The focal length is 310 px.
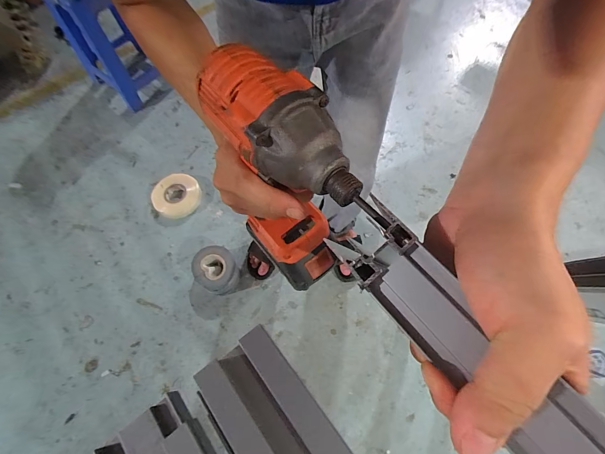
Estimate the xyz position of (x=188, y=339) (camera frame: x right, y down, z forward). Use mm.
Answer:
(-368, 364, 991)

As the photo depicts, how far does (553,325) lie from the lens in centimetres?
11.4

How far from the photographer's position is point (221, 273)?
106.6 centimetres

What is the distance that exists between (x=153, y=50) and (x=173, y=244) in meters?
0.884

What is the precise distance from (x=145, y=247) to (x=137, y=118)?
2.008 feet

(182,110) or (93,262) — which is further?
(182,110)

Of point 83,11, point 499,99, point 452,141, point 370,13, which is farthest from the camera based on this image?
point 452,141

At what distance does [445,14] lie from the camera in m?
1.595

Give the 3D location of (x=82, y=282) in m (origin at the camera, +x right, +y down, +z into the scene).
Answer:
(-0.757, 0.192, 1.057)

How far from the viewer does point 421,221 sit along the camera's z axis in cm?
114.6

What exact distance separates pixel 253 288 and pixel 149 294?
1.183ft

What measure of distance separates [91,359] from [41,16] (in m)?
1.589

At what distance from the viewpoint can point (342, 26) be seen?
505mm

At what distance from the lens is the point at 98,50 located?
3.685ft

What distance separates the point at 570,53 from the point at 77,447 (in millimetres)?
1193

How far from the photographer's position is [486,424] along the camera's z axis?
0.124 metres

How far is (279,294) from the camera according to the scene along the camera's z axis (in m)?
1.021

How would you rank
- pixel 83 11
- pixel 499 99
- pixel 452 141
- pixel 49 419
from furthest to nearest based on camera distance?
pixel 452 141 → pixel 83 11 → pixel 49 419 → pixel 499 99

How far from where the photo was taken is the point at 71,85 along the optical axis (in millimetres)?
1389

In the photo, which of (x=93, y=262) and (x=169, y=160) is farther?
(x=169, y=160)

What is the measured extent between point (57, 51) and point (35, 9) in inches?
8.41

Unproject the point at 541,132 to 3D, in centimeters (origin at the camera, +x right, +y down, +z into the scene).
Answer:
(13.2, -5.2, 17.1)

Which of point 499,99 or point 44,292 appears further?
point 44,292
